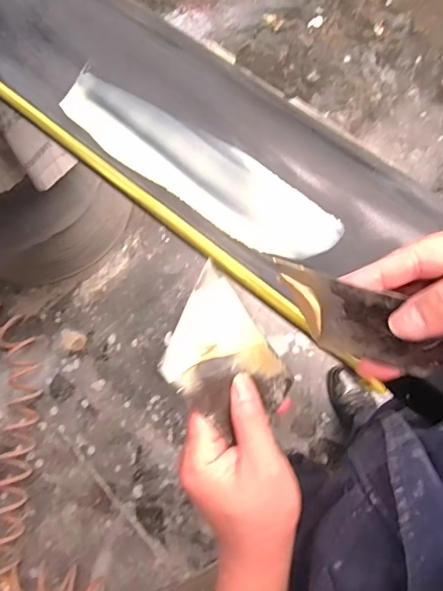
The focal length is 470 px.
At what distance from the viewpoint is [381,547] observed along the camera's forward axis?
0.27 m

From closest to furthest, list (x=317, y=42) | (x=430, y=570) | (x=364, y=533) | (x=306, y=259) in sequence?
1. (x=430, y=570)
2. (x=364, y=533)
3. (x=306, y=259)
4. (x=317, y=42)

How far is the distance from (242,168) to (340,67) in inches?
47.43

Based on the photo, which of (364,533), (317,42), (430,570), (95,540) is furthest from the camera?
(317,42)

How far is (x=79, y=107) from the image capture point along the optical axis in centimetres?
39.7

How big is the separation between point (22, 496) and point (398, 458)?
47.48 inches

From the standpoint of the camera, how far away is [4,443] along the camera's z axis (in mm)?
1278

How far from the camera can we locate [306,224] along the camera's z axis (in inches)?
14.61

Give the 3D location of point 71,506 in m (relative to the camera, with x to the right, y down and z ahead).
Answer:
(-0.387, 0.540, 1.252)

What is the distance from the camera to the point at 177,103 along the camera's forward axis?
386 mm

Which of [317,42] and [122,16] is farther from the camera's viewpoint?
[317,42]

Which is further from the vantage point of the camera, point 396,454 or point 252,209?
point 252,209

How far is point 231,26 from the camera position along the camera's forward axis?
1426 millimetres

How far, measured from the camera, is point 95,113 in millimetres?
395

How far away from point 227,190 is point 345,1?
1375 millimetres

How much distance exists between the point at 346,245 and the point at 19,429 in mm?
1170

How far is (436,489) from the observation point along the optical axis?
9.86 inches

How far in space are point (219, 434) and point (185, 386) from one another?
44 millimetres

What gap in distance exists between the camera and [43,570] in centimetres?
118.7

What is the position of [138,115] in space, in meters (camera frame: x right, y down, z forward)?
(-0.070, -0.152, 0.389)

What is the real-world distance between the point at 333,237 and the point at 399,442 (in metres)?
0.15

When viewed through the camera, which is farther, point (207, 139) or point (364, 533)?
point (207, 139)

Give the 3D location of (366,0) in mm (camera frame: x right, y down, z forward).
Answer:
(452, -918, 1417)
